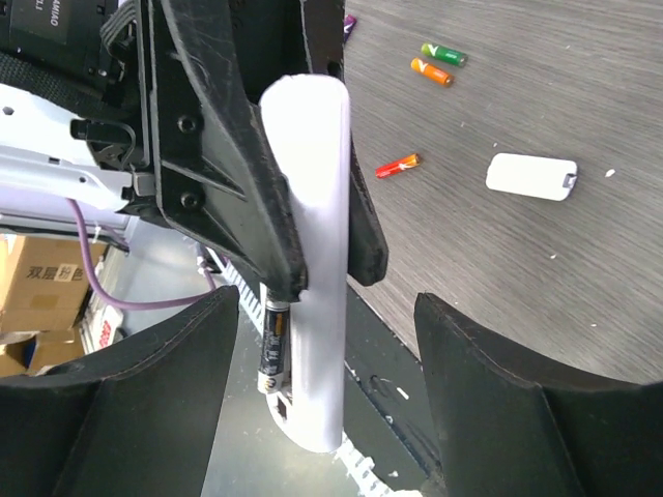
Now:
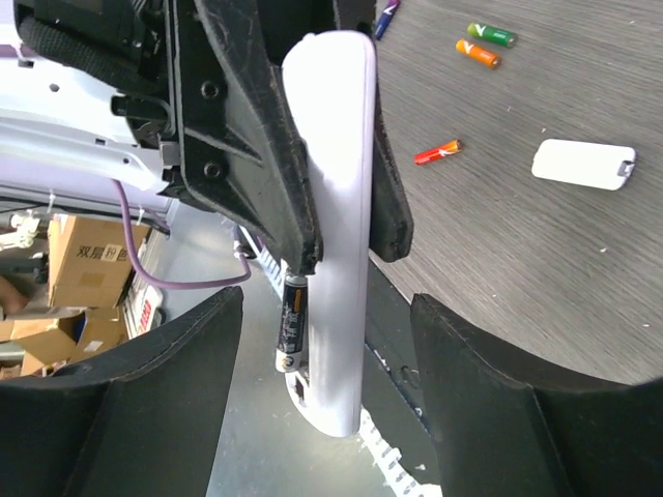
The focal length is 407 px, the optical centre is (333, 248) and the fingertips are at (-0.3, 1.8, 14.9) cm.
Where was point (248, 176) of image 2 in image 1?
[228, 208]
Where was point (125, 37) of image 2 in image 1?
[91, 66]
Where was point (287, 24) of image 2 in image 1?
[258, 59]
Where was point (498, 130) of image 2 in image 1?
[454, 145]
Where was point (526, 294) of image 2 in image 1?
[486, 300]
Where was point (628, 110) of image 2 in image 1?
[568, 126]
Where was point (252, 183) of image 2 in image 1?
[233, 215]
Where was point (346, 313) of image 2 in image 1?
[328, 333]
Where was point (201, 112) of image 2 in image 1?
[178, 145]
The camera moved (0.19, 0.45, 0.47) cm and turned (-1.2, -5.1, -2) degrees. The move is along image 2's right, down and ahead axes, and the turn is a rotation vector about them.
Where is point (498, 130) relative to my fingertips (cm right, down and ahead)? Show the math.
In image 1: (454, 145)
Lens distortion: small
With the camera's turn undone = (454, 145) rotated by (1.2, 5.1, 2) degrees = (499, 138)
Parallax in y = 138 - 130 = 8 px, too small to triangulate
Estimated depth ≈ 31.1 cm
Right of the camera ≈ 12.8 cm
Down from the camera ≈ -9.0 cm
Offset = (right, down, depth) - fingertips = (12.8, -9.0, 31.1) - (-0.3, 1.8, 14.9) = (13.1, -10.8, 16.2) cm
Between the fingers? no
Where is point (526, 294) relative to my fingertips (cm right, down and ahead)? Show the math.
In image 1: (486, 300)
Lens distortion: small
With the camera's turn undone = (486, 300) rotated by (1.2, 5.1, 2) degrees = (527, 299)
Parallax in y = 299 - 294 = 5 px, too small to triangulate
Estimated depth ≈ 28.3 cm
Right of the camera ≈ 13.6 cm
Down from the camera ≈ 3.3 cm
Offset = (right, down, depth) - fingertips = (13.6, 3.3, 28.3) - (-0.3, 1.8, 14.9) = (13.9, 1.5, 13.4) cm
Between the fingers? no
